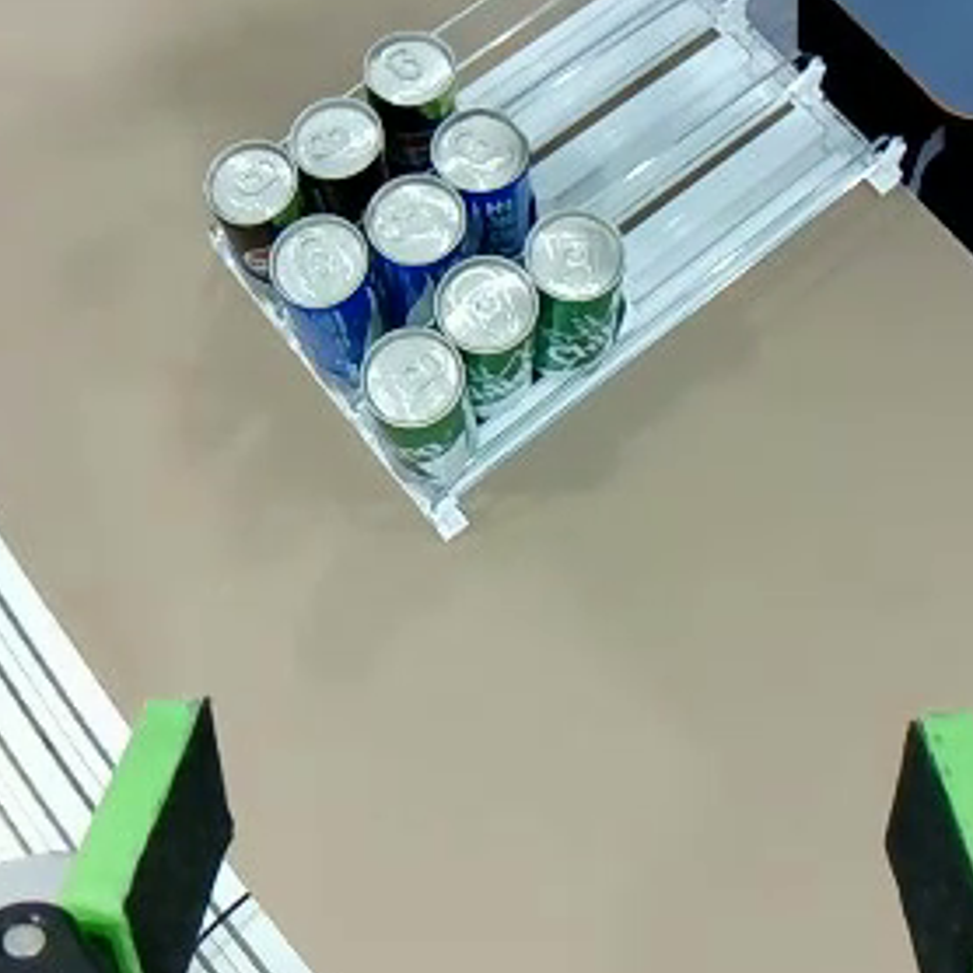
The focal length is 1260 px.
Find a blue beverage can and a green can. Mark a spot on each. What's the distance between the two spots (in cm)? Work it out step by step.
Blue beverage can: pixel (418, 225), depth ~ 64.1 cm
Green can: pixel (411, 376), depth ~ 61.7 cm
Offset in the image plane ~ 7.7 cm
Depth offset = 64.1 - 61.7 = 2.4 cm
Distance = sqrt(offset in the image plane**2 + depth offset**2) = sqrt(7.7**2 + 2.4**2) = 8.1 cm
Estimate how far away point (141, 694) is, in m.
0.705
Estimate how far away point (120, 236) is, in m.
0.796
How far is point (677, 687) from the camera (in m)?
0.705
